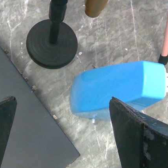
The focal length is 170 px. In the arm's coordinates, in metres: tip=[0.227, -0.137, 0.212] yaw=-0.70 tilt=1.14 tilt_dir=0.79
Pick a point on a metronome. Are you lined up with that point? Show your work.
Metronome: at (120, 86)
Going straight down, the gripper lands at: (48, 112)
Offset right in the image: about 0.074 m
Offset up in the image: about 0.021 m
Image right, in the arm's axes = (cos(yaw), sin(yaw)) = (cos(-0.70), sin(-0.70)) = (0.765, -0.644)
Image up, in the arm's axes = (-sin(yaw), cos(yaw)) = (0.644, 0.765)
Move = offset right * image right + offset up * image up = 0.074 * (0.765, -0.644) + 0.021 * (0.644, 0.765) = (0.070, -0.032) m
New position = tip + move = (0.227, -0.137) + (0.070, -0.032) = (0.297, -0.169) m
Length of the move = sqrt(0.070^2 + (-0.032)^2) = 0.077 m
Lined up (within 0.02 m)? 0.077 >= 0.02, so no
